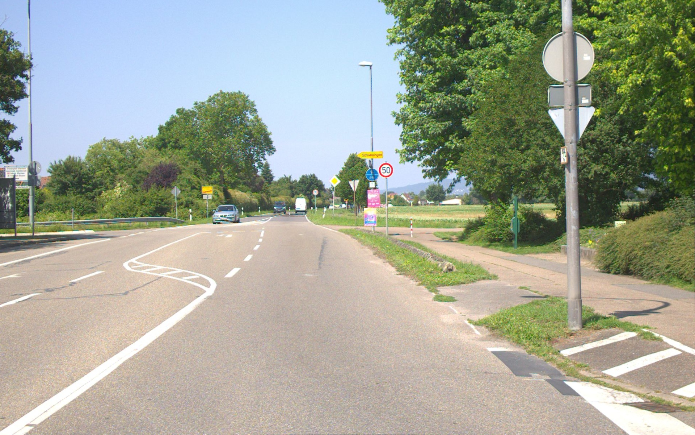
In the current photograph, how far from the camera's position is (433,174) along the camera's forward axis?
56556 mm

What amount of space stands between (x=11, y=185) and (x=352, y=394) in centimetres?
5000

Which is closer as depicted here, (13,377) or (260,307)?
(13,377)

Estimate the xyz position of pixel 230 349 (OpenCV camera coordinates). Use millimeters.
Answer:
(-1207, 1425, 13076)

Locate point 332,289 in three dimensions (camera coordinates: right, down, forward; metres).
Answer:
(-0.21, 1.27, 20.71)

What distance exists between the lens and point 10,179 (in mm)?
57554

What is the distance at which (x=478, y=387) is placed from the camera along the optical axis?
1052 centimetres

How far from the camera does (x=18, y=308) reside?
58.7 feet

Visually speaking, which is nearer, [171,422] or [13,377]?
[171,422]

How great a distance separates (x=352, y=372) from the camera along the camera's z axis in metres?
11.5

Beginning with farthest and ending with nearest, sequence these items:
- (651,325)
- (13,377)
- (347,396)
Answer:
(651,325)
(13,377)
(347,396)

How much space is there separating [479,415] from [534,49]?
3754 centimetres

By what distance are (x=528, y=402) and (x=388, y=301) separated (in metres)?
9.12

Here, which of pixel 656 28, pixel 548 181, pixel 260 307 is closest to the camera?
pixel 260 307

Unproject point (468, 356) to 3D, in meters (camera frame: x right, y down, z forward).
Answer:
(1.25, 1.44, 12.59)

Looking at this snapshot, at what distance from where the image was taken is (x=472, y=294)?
1993 centimetres

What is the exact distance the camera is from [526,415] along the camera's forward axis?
909 centimetres

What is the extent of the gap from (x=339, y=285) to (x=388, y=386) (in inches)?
439

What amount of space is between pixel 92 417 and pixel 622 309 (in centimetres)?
999

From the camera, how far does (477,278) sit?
23.1 m

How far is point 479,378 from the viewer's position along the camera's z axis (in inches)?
442

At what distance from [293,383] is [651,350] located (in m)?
4.06

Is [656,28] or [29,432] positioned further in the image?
[656,28]
